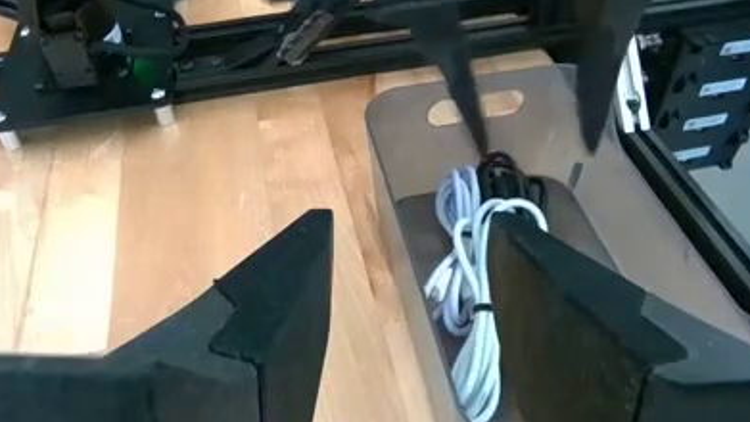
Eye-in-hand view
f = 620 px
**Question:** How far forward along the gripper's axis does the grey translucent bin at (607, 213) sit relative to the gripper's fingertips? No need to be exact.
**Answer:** 9 in.

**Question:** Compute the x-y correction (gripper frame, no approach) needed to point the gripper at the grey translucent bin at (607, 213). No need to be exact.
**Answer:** 6 in to the right; 5 in down.

